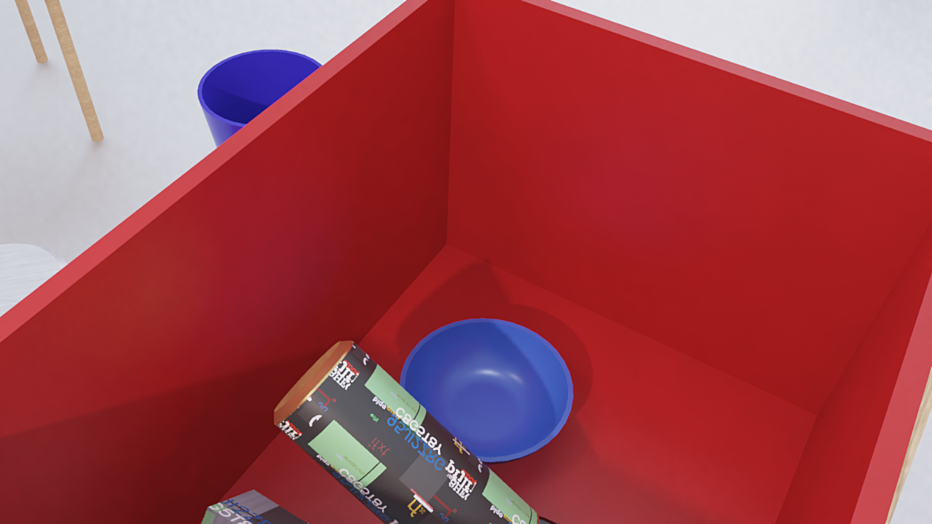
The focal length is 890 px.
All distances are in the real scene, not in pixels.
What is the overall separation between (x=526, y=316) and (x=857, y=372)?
226 millimetres

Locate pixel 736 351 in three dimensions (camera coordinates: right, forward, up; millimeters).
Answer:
(175, 574, -58)

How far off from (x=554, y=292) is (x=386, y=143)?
0.18 meters

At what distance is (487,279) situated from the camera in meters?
0.64

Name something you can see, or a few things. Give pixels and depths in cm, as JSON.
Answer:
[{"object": "bowl", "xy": [491, 386], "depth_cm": 57.2}]

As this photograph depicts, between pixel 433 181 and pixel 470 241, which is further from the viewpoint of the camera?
pixel 470 241

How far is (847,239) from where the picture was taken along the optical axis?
0.48 meters

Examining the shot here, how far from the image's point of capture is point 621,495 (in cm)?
52.7

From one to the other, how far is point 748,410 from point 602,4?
219.5cm

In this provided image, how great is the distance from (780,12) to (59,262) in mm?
2503

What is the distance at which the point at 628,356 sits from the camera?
0.60 m

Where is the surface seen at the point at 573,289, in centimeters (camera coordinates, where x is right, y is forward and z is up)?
(7.5, 62.1, -1.9)

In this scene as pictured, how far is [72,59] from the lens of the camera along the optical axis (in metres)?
1.92

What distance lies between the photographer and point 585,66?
19.58 inches

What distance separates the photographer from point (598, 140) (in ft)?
1.72

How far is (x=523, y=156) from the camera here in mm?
566

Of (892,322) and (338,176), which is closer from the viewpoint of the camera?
(892,322)

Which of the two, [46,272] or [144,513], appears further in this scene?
[46,272]
